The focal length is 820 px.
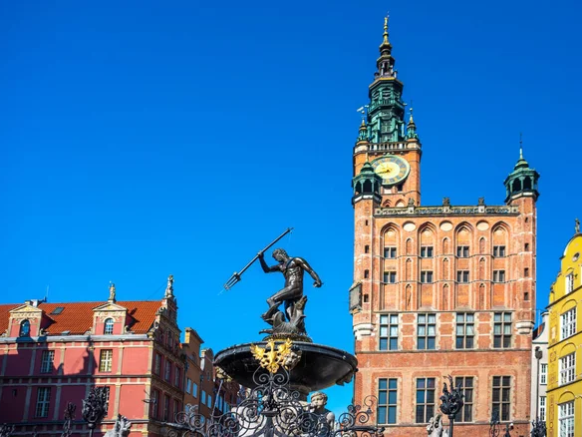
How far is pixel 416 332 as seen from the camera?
158 ft

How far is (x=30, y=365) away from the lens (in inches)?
1811

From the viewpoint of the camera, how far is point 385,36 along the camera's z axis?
227ft

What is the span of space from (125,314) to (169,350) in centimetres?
422

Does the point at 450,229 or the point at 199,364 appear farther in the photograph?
the point at 199,364

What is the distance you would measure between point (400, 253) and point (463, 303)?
4725 millimetres

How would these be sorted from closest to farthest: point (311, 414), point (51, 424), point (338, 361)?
point (311, 414), point (338, 361), point (51, 424)

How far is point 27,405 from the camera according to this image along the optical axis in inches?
1777

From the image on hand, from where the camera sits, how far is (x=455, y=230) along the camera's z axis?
49.3 meters

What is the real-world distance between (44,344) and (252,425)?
36.2 meters

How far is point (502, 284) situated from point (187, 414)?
39.8 m

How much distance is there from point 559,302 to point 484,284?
8.65 metres

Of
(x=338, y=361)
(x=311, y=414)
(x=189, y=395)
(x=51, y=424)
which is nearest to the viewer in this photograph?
(x=311, y=414)

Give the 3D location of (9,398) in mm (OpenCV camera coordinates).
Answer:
(-15598, 9967, 45625)

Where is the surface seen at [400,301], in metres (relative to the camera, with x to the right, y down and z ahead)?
(6.45, 4.92, 48.66)

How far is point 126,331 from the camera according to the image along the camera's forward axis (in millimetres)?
46625

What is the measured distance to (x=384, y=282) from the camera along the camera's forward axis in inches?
1934

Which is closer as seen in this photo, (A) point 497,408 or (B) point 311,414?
(B) point 311,414

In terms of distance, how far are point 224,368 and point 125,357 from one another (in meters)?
33.7

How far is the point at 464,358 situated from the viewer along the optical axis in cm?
4766

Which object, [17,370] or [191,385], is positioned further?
[191,385]

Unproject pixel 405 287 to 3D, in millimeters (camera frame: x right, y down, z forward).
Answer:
(6760, 4103, 48781)

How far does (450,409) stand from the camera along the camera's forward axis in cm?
1223
